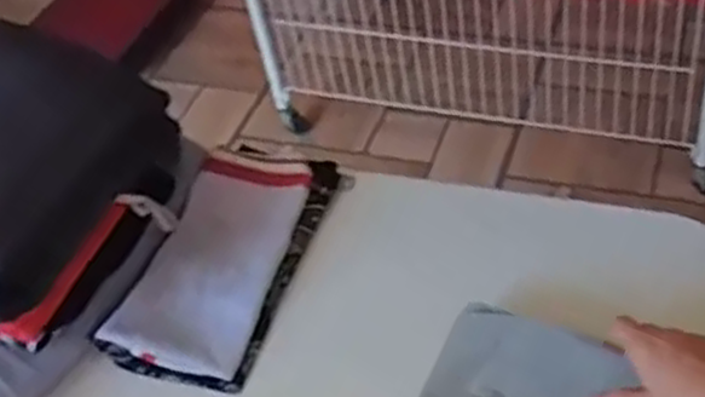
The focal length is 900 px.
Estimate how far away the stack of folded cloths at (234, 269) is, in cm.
71.2
